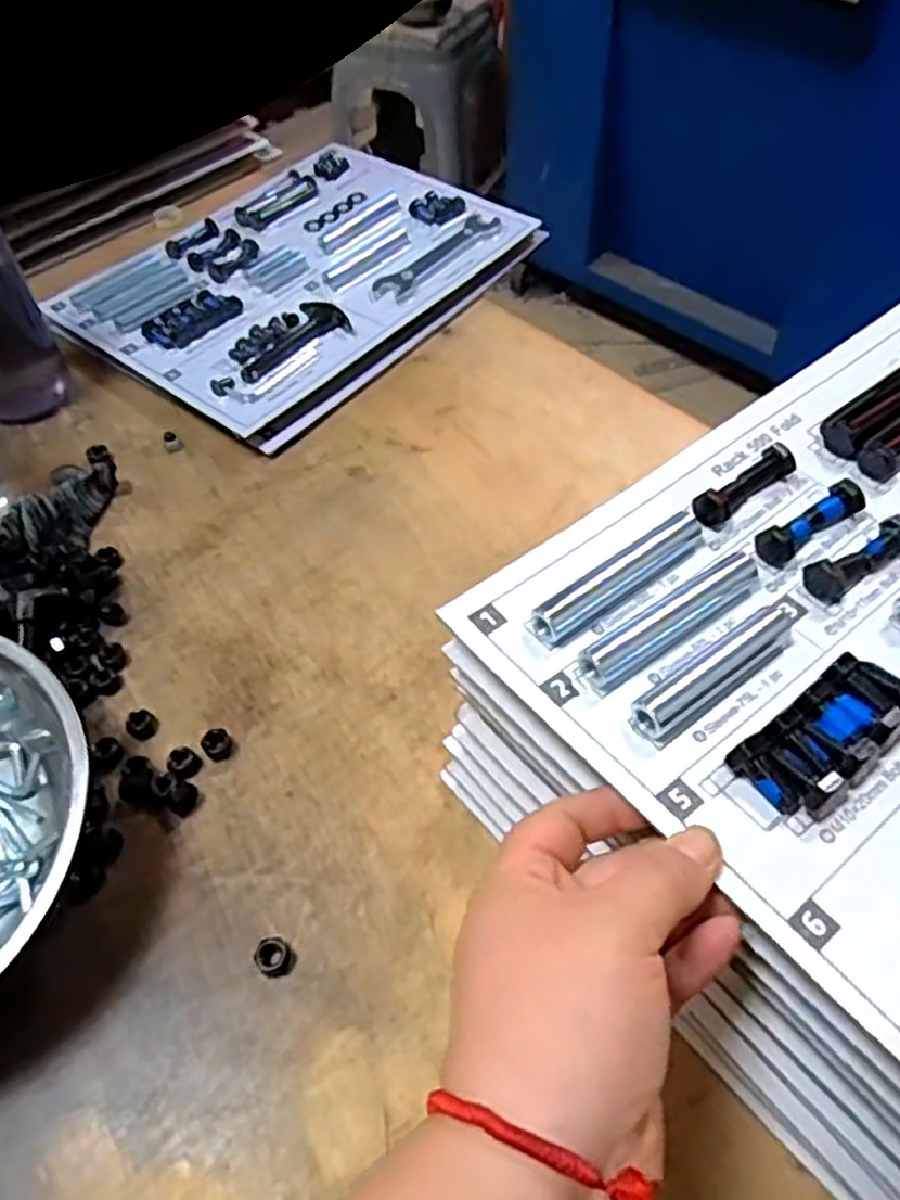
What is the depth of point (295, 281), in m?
0.748
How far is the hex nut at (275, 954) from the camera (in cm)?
41.4
